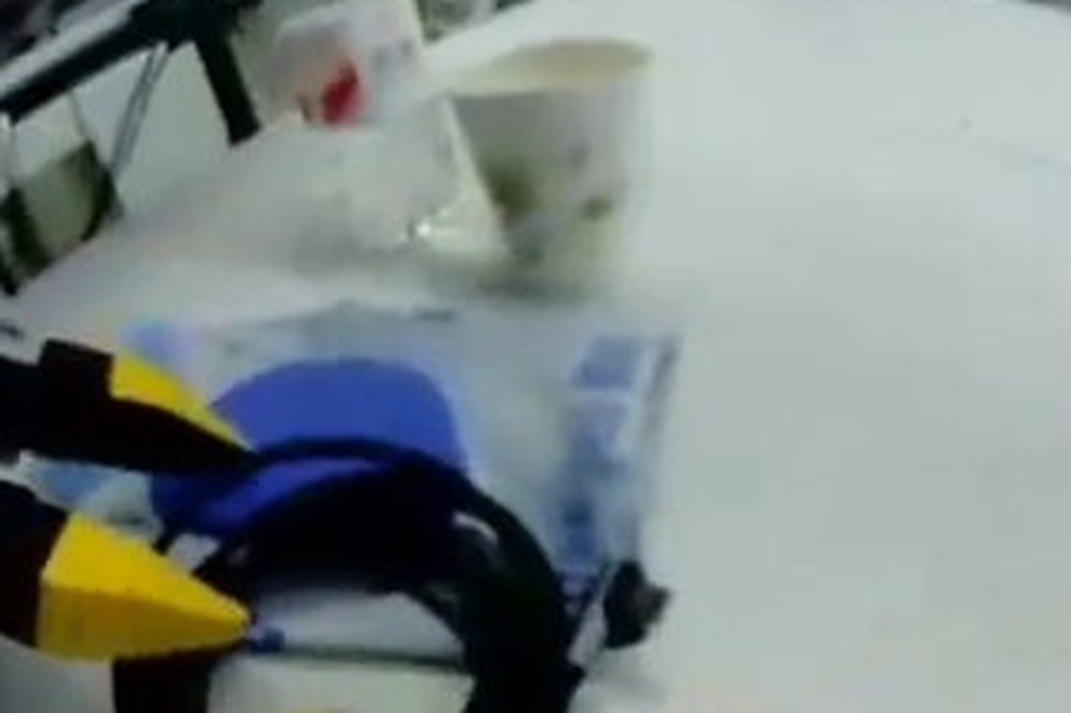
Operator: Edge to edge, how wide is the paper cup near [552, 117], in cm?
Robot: about 5.5 centimeters
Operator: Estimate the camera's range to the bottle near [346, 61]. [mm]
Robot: about 251 millimeters
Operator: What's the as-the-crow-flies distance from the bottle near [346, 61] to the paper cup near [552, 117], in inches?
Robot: about 4.0 inches
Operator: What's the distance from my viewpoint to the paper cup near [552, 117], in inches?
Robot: about 8.0 inches
